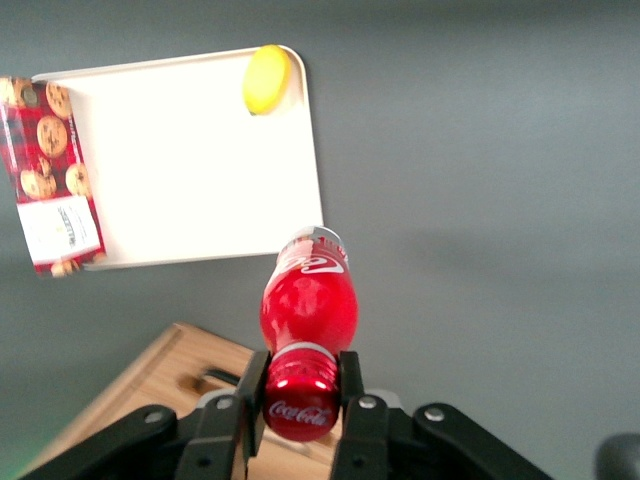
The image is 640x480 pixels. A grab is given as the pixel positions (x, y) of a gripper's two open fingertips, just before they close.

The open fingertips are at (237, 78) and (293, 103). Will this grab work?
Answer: Yes

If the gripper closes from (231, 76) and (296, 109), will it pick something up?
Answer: Yes

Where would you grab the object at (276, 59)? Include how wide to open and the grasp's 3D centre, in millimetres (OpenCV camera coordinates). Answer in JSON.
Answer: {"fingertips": [[242, 70], [294, 95]], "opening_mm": 69, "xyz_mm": [-68, -190, 463]}

